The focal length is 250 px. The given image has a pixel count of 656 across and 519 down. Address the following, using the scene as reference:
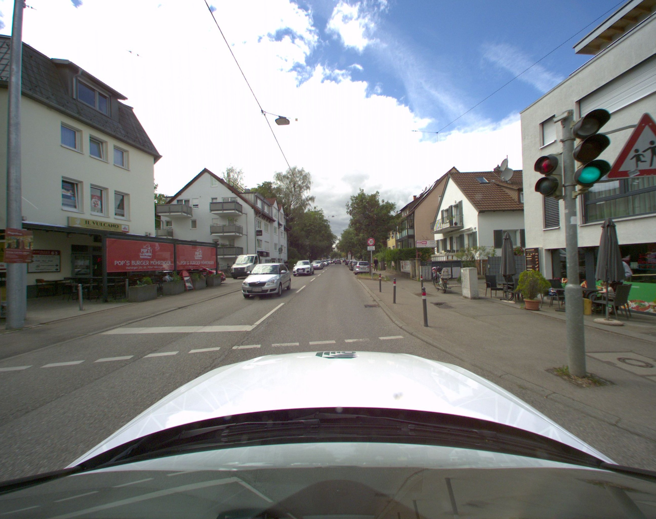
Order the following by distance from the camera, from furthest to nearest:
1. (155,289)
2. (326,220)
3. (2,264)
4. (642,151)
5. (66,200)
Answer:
1. (326,220)
2. (66,200)
3. (155,289)
4. (2,264)
5. (642,151)

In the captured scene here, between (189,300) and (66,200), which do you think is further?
(66,200)

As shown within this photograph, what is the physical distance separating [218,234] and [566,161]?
3074 centimetres

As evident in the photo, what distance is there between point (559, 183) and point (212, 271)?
58.7 feet

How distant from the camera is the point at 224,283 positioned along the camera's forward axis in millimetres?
17323

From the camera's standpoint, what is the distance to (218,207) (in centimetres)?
2855

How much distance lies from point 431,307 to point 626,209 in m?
7.01

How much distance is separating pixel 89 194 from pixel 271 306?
1371 centimetres

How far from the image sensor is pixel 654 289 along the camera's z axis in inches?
168

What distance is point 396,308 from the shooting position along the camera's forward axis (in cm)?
761

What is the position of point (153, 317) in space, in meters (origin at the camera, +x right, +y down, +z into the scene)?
(-5.35, 1.74, 7.33)

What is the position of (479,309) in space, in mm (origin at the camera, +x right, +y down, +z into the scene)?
(4435, 1511, 7384)

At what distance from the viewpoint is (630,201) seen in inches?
305

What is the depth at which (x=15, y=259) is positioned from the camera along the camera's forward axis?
6084 mm

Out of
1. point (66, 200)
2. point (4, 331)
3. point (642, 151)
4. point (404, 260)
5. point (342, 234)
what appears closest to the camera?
point (642, 151)

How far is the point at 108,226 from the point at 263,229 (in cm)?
2063

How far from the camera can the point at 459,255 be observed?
54.2 feet

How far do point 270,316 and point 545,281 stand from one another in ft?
29.8

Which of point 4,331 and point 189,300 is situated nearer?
point 4,331

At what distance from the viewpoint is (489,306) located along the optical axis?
24.9ft

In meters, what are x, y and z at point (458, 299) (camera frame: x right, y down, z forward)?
(4.69, 1.52, 9.11)

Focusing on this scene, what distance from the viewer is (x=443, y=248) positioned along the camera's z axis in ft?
83.5

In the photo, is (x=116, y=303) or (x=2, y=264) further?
(x=116, y=303)
